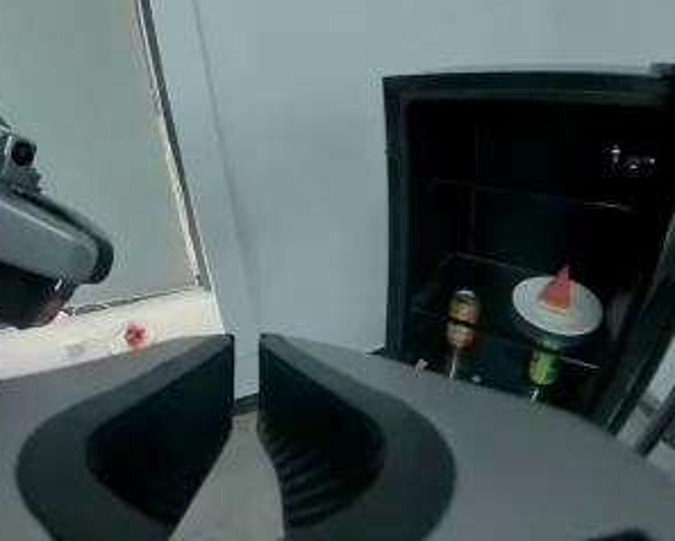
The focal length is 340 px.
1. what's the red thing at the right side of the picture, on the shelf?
a slice of watermelon
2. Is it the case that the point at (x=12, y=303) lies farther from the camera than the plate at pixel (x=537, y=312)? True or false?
false
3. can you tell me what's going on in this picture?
a gripper is in front of an open black mini fridge holding a can and a watermelon slice on a white plate, with part of another robot arm on the left.
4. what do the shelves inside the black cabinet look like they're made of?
clear glass or plastic
